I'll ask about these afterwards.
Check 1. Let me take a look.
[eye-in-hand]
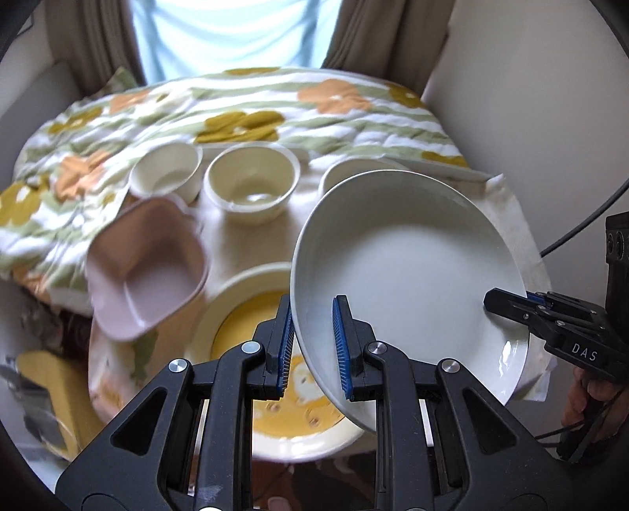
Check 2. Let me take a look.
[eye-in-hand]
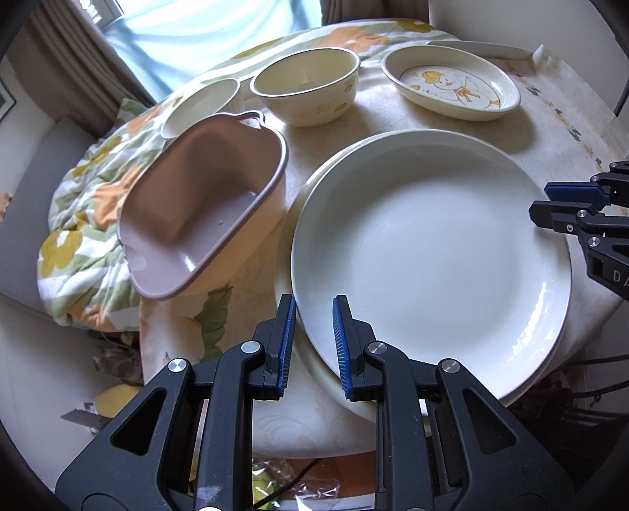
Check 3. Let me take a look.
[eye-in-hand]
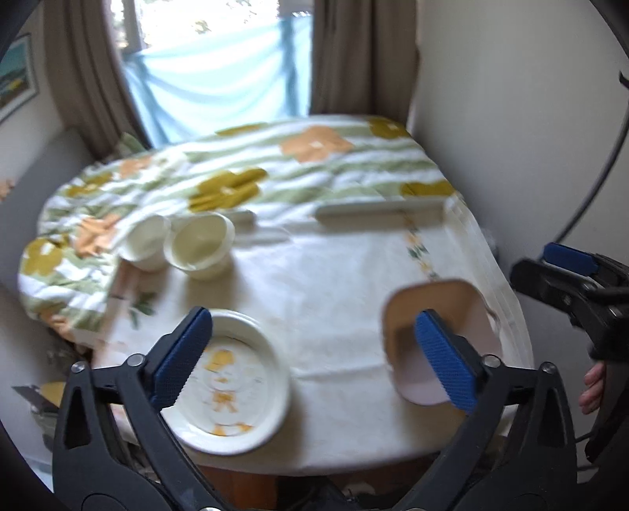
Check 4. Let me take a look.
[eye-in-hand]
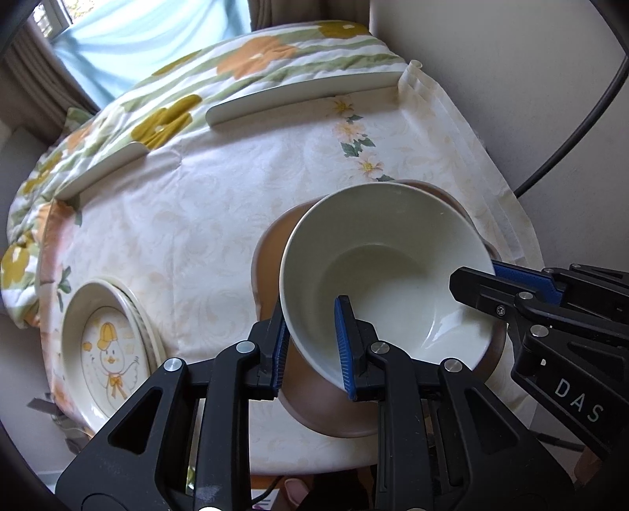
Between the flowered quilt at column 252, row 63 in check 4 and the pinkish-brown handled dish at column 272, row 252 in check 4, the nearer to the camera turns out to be the pinkish-brown handled dish.
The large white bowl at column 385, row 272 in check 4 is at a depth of 14.0 centimeters.
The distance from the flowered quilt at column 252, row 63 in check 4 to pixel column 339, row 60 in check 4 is 28.5 centimeters.
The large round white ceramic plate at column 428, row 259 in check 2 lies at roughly 13.9 centimeters from the camera.
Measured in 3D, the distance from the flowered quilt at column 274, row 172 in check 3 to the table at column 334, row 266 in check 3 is 57.1 centimeters.
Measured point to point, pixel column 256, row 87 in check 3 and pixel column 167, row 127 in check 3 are 63.3 centimeters apart.
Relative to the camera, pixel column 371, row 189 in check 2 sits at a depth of 15.6 centimeters.
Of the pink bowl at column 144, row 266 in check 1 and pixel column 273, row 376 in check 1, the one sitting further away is the pink bowl at column 144, row 266 in check 1.
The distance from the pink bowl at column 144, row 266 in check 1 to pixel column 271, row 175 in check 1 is 20.2 centimeters.
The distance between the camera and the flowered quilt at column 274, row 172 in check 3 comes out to 82.8 centimeters.
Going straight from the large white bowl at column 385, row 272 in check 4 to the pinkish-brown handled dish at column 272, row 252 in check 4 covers 6.8 centimeters.
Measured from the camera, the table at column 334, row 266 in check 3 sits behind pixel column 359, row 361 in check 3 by 9.3 centimeters.
